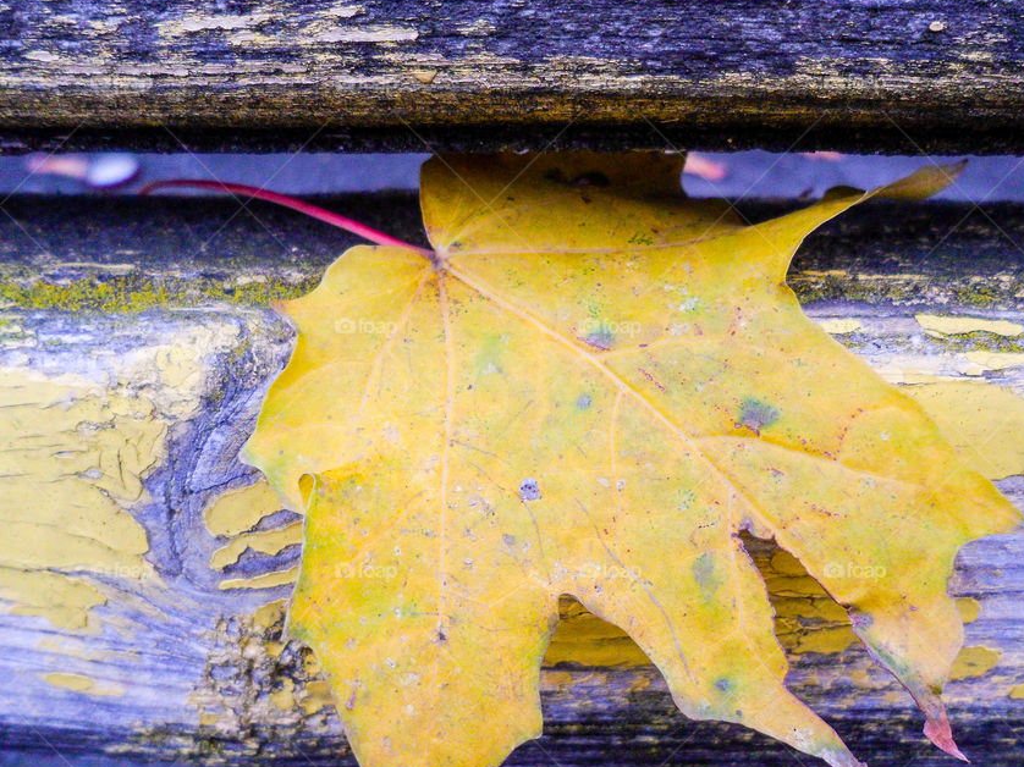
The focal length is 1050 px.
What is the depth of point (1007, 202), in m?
0.142
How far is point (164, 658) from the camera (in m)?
0.147
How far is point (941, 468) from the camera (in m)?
0.115
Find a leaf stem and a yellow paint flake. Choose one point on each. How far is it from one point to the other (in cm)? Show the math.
Leaf stem: pixel (288, 204), depth: about 14.1 cm
Yellow paint flake: pixel (210, 23), depth: about 11.9 cm
Gap across the image: about 1.7 cm
Depth gap = 14.1 - 11.9 = 2.2 cm
Straight-line distance = sqrt(gap across the image^2 + depth gap^2) = sqrt(1.7^2 + 2.2^2) = 2.8 cm
